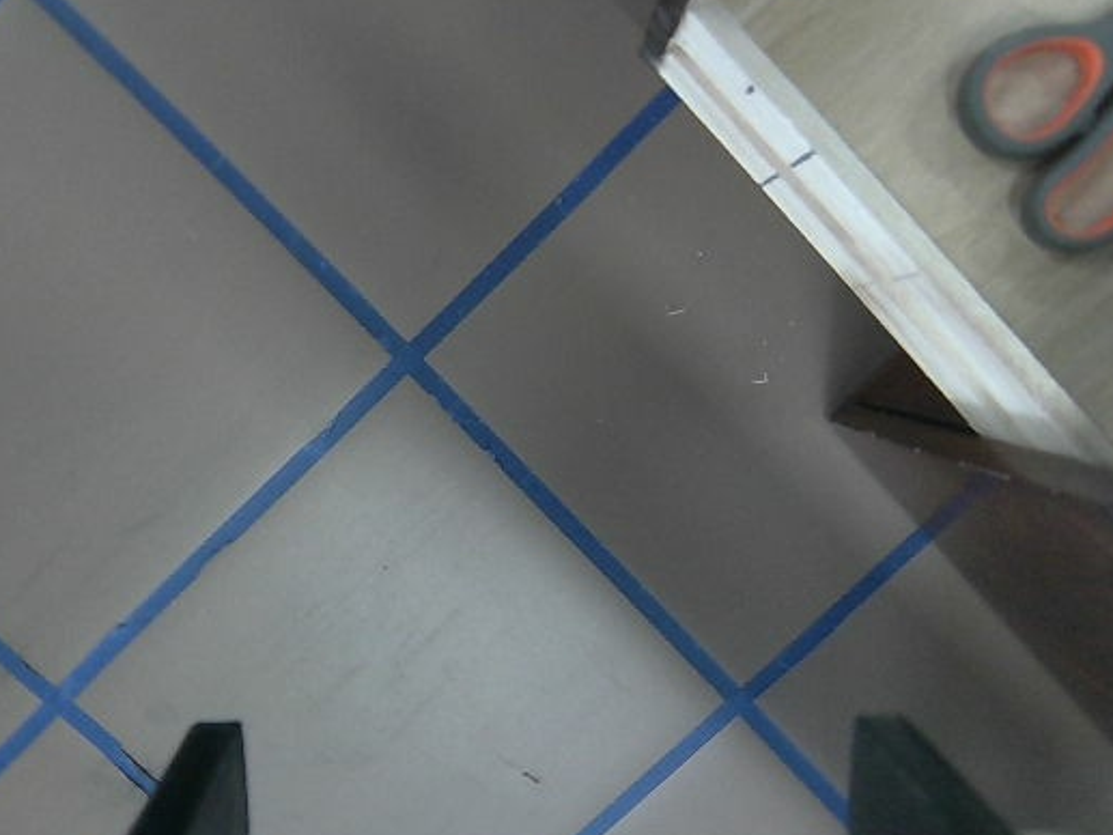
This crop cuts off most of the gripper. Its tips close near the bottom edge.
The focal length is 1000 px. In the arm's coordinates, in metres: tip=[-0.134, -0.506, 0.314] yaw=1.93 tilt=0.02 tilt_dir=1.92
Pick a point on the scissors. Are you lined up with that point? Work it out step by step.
Scissors: pixel (1058, 89)
Where the gripper would land: (476, 505)
Gap right in the picture: about 0.193 m
Gap up in the picture: about 0.161 m
Picture right, in the arm's axes = (cos(yaw), sin(yaw)) = (cos(1.93), sin(1.93)) = (-0.352, 0.936)
Picture up, in the arm's axes = (-sin(yaw), cos(yaw)) = (-0.936, -0.352)
Move = gap right * picture right + gap up * picture up = 0.193 * (-0.352, 0.936) + 0.161 * (-0.936, -0.352) = (-0.219, 0.124) m
New position = tip + move = (-0.134, -0.506) + (-0.219, 0.124) = (-0.353, -0.382) m
Length of the move = sqrt((-0.219)^2 + 0.124^2) = 0.252 m
Lined up (within 0.02 m)? 0.252 >= 0.02, so no
